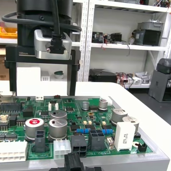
Operator: hey which is further back, the white multi-pin connector @ x=1, y=151 or point x=115, y=143
Robot: Point x=115, y=143.
Operator: What's the distance between the white multi-pin connector @ x=1, y=151 and the black socket @ x=78, y=143? Report lengths in millimetres.
Robot: Roughly 66 millimeters.
Operator: What's the distance between point x=71, y=28 and point x=108, y=162? Report lengths in millimetres.
Robot: Roughly 183 millimeters.
